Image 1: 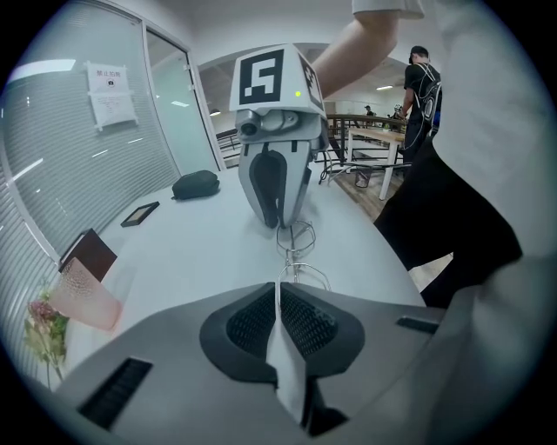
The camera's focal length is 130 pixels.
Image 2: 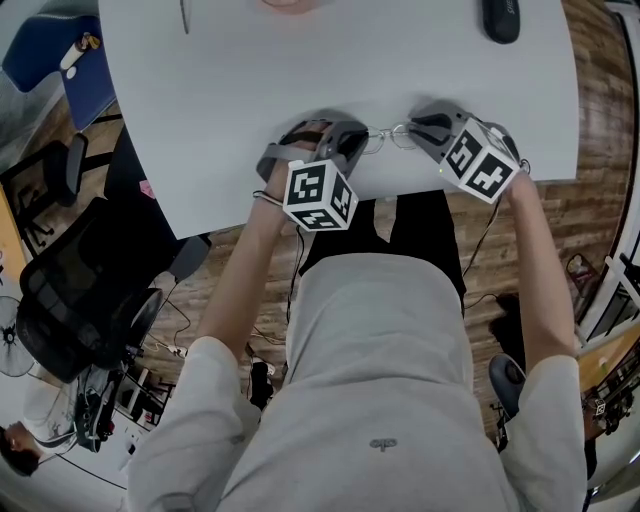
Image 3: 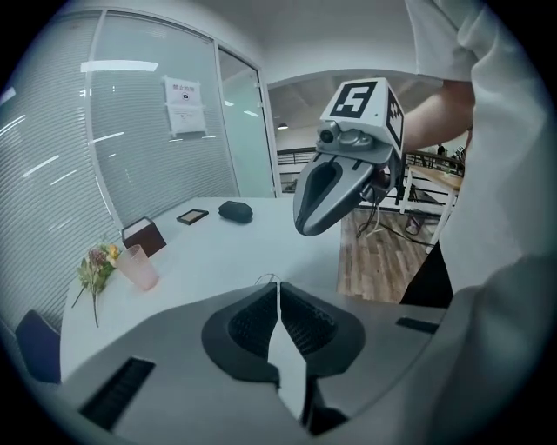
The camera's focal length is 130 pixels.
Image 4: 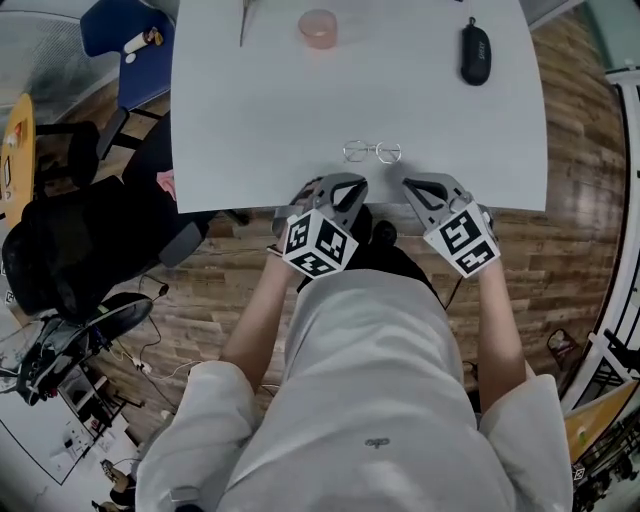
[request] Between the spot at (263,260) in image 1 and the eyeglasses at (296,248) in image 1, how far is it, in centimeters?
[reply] They're about 4.4 cm apart.
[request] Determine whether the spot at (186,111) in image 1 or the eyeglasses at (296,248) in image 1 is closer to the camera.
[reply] Pretty sure it's the eyeglasses at (296,248) in image 1.
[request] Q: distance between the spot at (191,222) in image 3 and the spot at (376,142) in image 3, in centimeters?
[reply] Around 64.5 cm, point to point.
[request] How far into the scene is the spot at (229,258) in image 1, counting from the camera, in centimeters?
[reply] The depth is 16.7 cm.
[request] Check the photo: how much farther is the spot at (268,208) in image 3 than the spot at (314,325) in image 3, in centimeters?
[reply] 49.4 cm, approximately.
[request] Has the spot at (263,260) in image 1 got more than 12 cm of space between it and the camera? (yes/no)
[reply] Yes
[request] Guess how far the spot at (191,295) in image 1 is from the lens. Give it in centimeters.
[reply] Somewhere near 12.8 cm.
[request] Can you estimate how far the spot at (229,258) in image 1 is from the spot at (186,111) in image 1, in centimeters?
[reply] Around 205.8 cm, point to point.
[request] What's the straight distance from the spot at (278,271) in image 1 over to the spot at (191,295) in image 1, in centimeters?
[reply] Roughly 11.1 cm.
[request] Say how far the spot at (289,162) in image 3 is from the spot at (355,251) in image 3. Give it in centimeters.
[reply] I get 223.7 cm.
